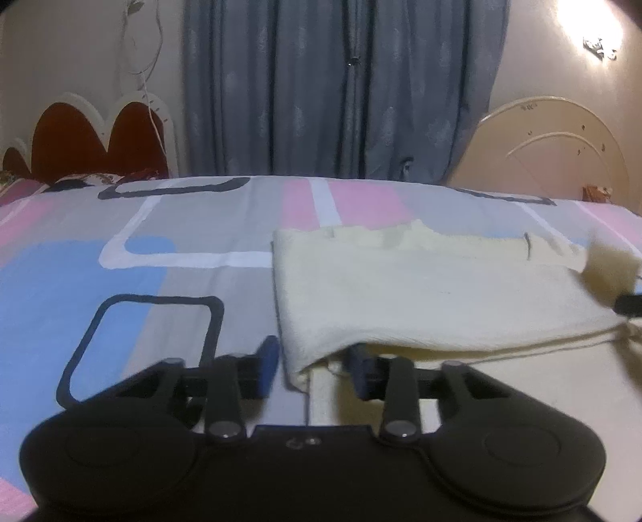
Estimate the camera's range to pixel (277, 329).
a) 32 centimetres
b) 10 centimetres
c) 18 centimetres
Answer: c) 18 centimetres
From the camera, how far is the patterned bedsheet at pixel (120, 281)?
a) 22 centimetres
b) 14 centimetres
c) 9 centimetres
Answer: a) 22 centimetres
Guess how far the cream knitted sweater at pixel (421, 297) is from the lens.
a) 43 centimetres
b) 20 centimetres
c) 9 centimetres
Answer: b) 20 centimetres
In this photo, does pixel (121, 164) lie less than 50 centimetres from the point the shot was taken from?
a) No
b) Yes
Answer: a) No
how far away is pixel (519, 264) from the camera in this shot
a) 107 centimetres
b) 25 centimetres
c) 12 centimetres
d) 51 centimetres
Answer: b) 25 centimetres
In this picture, how far from the camera is pixel (295, 110)?
a) 75 centimetres
b) 109 centimetres
Answer: b) 109 centimetres
How much distance lies between the patterned bedsheet at pixel (120, 281) and pixel (121, 164), point to point?
a) 68 centimetres
b) 128 centimetres
c) 36 centimetres
Answer: b) 128 centimetres
